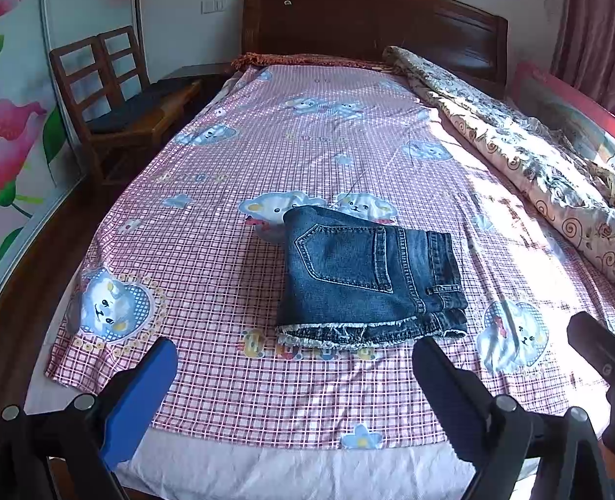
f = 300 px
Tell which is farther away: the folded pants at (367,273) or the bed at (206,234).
bed
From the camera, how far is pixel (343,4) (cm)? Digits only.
139.7
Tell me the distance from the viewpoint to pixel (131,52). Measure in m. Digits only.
1.193
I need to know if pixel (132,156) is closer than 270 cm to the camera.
yes
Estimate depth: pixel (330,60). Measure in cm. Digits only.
132.3
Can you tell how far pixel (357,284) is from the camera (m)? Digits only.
0.407
